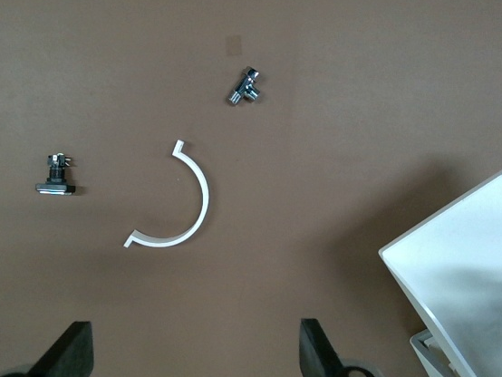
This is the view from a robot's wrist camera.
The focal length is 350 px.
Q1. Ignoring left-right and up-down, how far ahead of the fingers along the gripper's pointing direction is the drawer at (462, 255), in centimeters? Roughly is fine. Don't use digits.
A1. Twenty-five centimetres

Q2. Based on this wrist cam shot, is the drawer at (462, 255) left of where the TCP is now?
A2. No

